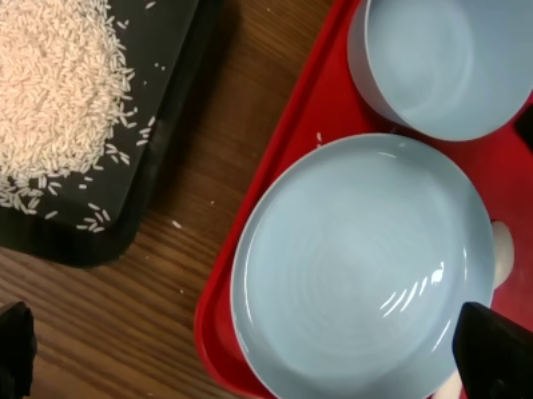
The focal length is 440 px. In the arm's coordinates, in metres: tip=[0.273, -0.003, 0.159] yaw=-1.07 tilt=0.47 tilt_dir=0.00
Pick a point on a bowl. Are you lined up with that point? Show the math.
Bowl: pixel (448, 23)
Spot straight below the gripper: (178, 215)
Gap right in the image ~ 0.180 m
Gap up in the image ~ 0.126 m
Image right, in the arm's axes = (cos(yaw), sin(yaw)) = (cos(-1.07), sin(-1.07)) = (0.480, -0.877)
Image up, in the arm's axes = (-sin(yaw), cos(yaw)) = (0.877, 0.480)
Move = gap right * image right + gap up * image up = 0.180 * (0.480, -0.877) + 0.126 * (0.877, 0.480) = (0.197, -0.097) m
Goal = tip + move = (0.273, -0.003) + (0.197, -0.097) = (0.470, -0.100) m
Distance to move = sqrt(0.197**2 + (-0.097)**2) = 0.220 m
Lined up (within 0.02 m)? 0.220 >= 0.02, so no
